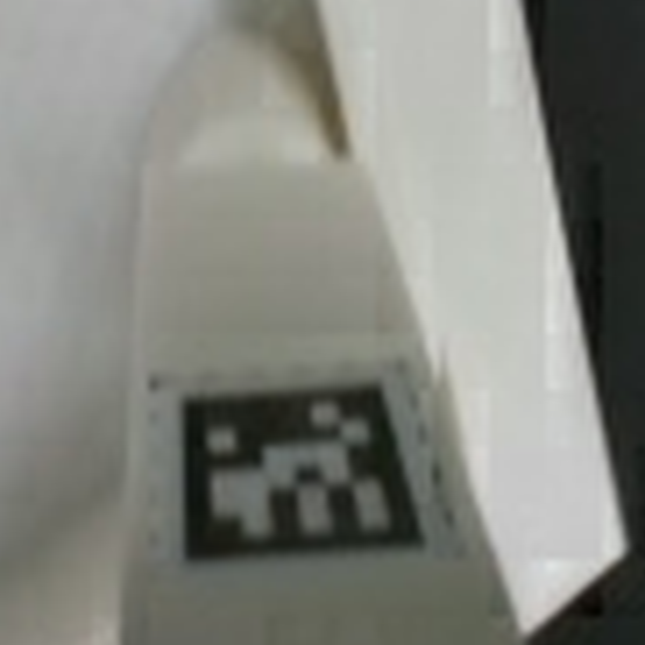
### Between the point at (x=584, y=428) and the point at (x=81, y=393), how far is it? Use cm. Return JSON.
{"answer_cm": 8.4}

### What's the camera depth reading for the point at (x=67, y=301)? Use cm. Return JSON.
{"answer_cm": 18.8}

### Can you tell how far the point at (x=450, y=265) is from the camera? Use cm. Return JSON.
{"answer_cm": 16.9}

### Distance of the point at (x=520, y=209) from the lens? Use cm. Return JSON.
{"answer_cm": 16.9}

### How far away from the viewer does the point at (x=81, y=393) sit? Use cm. Return JSON.
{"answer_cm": 19.2}

